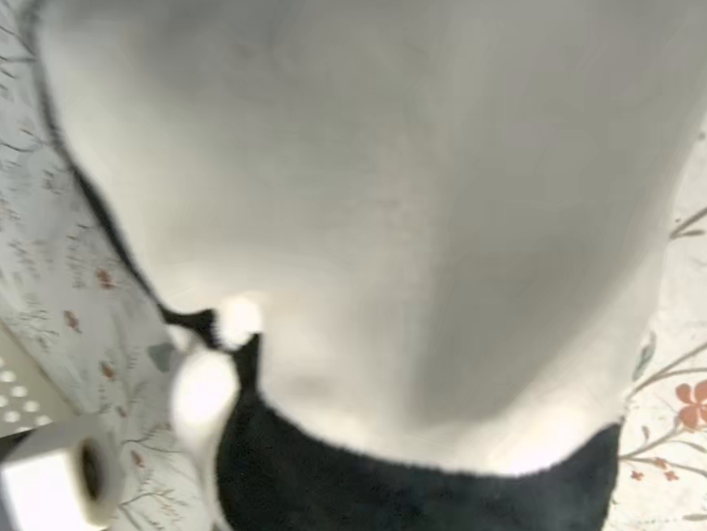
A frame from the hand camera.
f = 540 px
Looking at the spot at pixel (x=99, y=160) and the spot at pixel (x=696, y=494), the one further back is the spot at pixel (x=696, y=494).
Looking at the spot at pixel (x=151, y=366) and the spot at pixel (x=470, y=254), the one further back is the spot at pixel (x=151, y=366).
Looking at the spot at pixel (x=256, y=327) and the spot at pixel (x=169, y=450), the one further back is the spot at pixel (x=169, y=450).
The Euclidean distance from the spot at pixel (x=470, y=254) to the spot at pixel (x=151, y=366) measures 0.305 metres.
